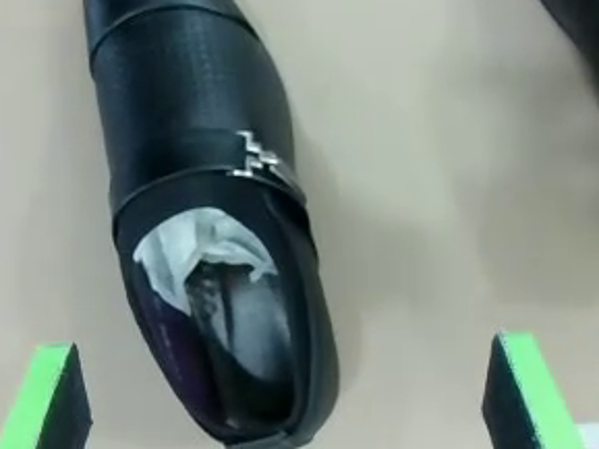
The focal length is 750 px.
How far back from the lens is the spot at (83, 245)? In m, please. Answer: 0.393
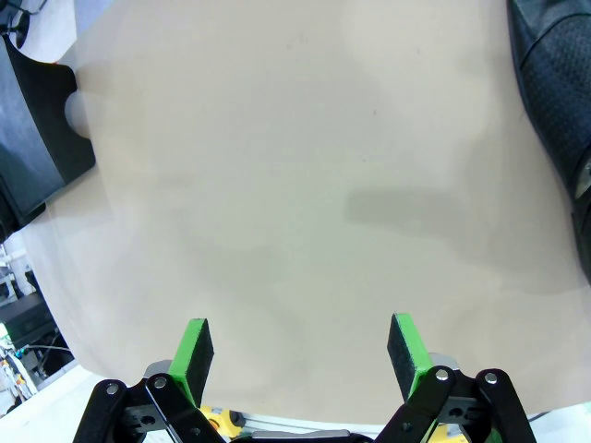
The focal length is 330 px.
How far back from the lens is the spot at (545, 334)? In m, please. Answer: 0.236
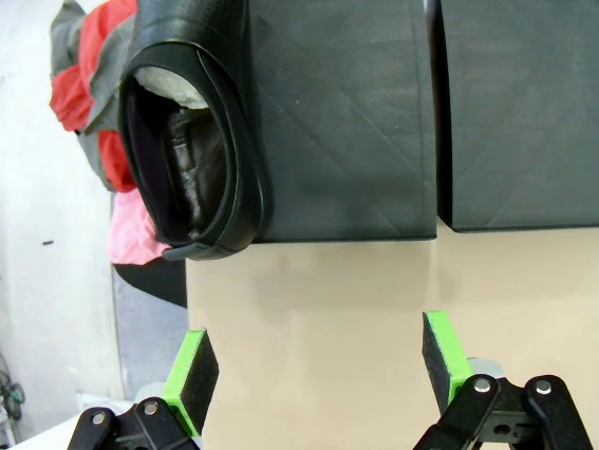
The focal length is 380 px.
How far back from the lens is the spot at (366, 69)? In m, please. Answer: 0.252
